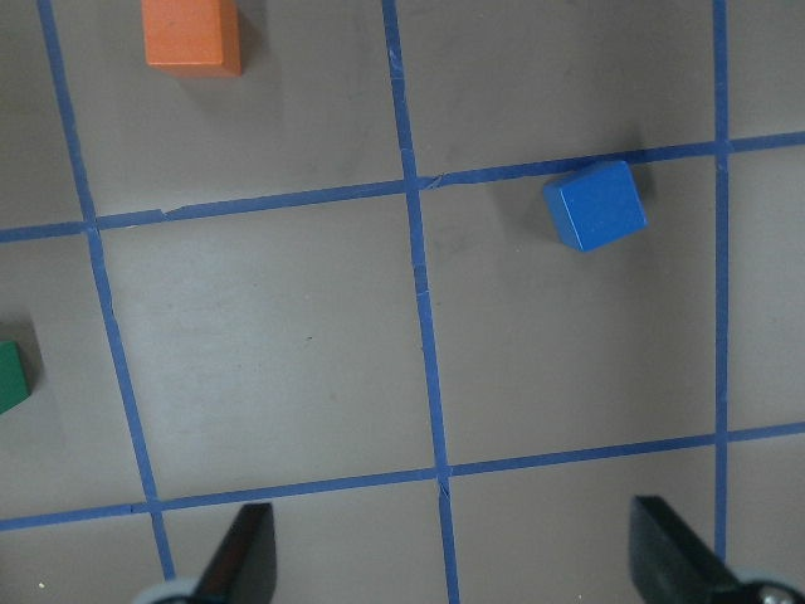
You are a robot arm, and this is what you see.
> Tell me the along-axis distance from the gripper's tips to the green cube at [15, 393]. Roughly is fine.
288 millimetres
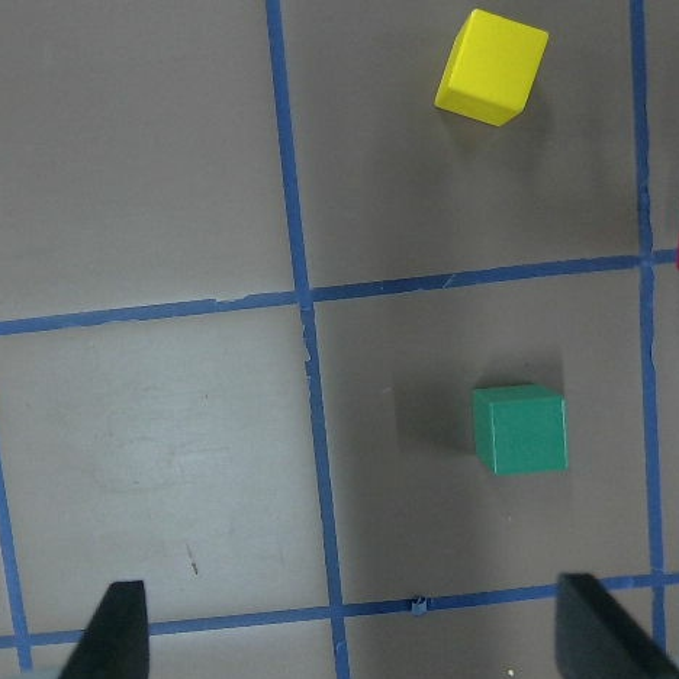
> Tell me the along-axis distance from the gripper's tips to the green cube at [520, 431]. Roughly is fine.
276 millimetres
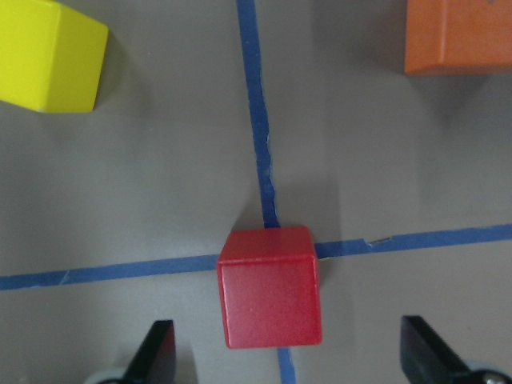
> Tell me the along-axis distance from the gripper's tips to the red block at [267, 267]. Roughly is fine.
22 millimetres
